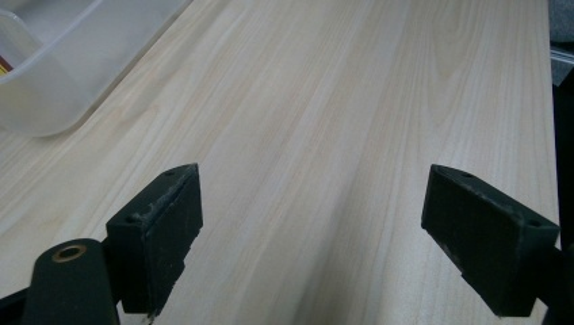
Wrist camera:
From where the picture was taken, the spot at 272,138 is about 6.9 in away.
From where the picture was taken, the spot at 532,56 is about 8.3 in away.
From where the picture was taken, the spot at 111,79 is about 7.4 in away.
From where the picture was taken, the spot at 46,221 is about 5.9 in away.
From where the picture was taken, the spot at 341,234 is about 5.8 in away.
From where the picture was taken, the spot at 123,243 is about 2.5 in away.
